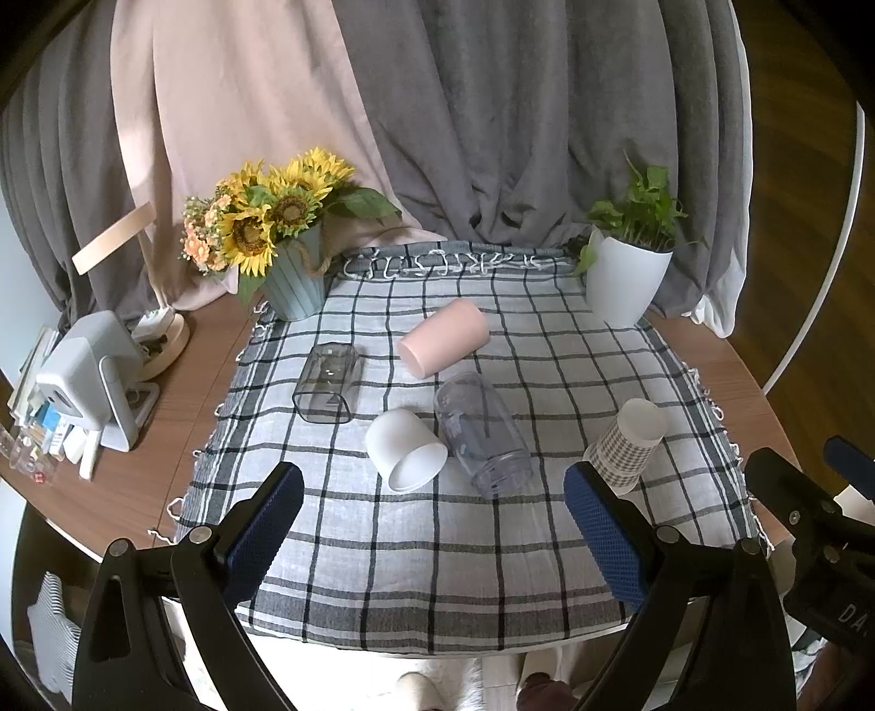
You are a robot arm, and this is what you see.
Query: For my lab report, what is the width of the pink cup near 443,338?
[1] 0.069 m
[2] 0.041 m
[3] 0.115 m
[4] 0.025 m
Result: [1] 0.069 m
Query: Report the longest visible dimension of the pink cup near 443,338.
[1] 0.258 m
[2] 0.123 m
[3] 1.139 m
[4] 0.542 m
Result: [2] 0.123 m
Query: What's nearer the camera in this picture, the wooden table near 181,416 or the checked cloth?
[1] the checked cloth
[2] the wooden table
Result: [1] the checked cloth
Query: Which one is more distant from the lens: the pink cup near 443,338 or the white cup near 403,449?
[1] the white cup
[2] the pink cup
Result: [2] the pink cup
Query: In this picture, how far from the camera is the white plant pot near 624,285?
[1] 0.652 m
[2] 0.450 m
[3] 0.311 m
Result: [2] 0.450 m
